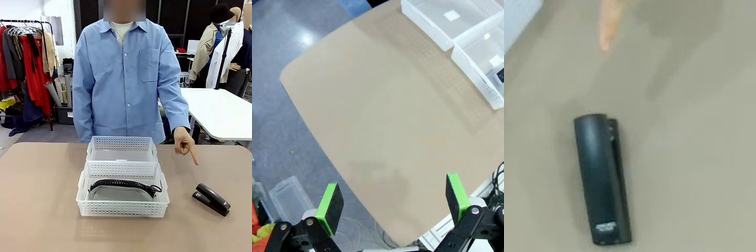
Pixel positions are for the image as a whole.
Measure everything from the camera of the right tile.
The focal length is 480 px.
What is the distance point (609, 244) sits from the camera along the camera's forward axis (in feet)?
1.343

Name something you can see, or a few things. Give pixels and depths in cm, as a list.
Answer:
- stapler (600, 178): 40.3 cm

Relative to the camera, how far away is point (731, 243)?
16.25 inches

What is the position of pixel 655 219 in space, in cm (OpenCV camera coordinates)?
(2.4, 8.6, 43.0)

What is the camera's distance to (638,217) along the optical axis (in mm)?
434

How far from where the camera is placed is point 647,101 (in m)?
0.462

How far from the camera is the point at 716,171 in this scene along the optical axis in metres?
0.433

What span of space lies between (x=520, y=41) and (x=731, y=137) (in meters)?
0.247

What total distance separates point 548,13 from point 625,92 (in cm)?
13.1

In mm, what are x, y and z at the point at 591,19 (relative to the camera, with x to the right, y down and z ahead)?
(-41, -114, 498)

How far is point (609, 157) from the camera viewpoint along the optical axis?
40.8 cm

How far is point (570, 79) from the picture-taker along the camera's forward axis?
1.583 feet

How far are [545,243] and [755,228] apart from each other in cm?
19.7

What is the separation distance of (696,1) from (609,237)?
0.837ft

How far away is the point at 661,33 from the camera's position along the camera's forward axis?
0.480 metres
